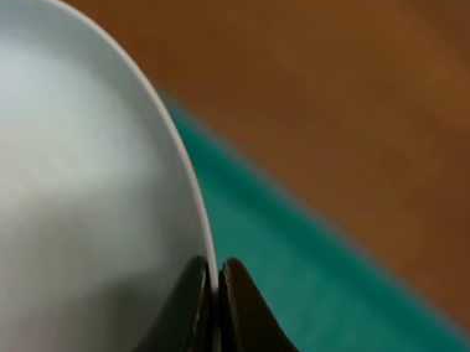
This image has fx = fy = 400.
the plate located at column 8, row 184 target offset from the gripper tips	6.7 centimeters left; 0.2 centimeters up; 3.9 centimeters forward.
